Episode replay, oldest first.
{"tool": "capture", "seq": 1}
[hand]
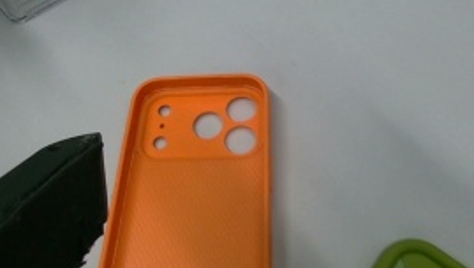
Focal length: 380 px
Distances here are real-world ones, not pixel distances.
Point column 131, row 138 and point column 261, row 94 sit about 7.4 cm from each other.
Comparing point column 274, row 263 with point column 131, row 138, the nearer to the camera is point column 274, row 263.
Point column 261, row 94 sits 21.2 cm from the camera.
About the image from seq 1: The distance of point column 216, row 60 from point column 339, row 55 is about 7.4 cm.
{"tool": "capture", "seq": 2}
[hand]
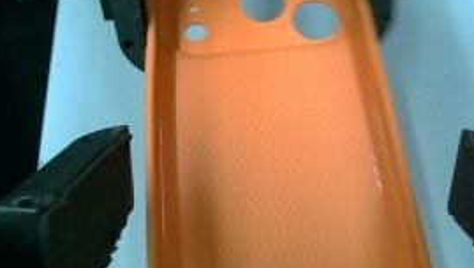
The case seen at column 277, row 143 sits 12.2 cm from the camera.
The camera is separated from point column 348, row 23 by 14.2 cm.
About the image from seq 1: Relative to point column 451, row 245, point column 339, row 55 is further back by 5.7 cm.
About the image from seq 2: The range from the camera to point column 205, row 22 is 14.4 cm.
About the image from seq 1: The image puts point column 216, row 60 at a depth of 23.2 cm.
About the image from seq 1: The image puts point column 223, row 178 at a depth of 19.3 cm.
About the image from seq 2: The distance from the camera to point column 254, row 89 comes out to 13.0 cm.
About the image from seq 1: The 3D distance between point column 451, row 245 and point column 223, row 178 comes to 10.8 cm.
